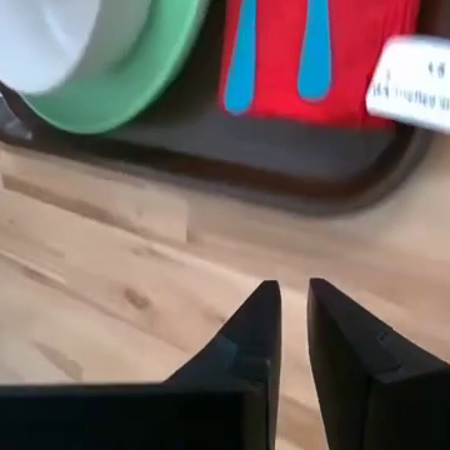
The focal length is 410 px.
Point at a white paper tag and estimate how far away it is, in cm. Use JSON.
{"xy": [429, 75], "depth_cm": 19.0}
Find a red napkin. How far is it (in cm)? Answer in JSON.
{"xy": [368, 20], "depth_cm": 21.0}
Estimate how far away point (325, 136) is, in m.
0.248
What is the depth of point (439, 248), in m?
0.231
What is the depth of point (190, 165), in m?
0.298
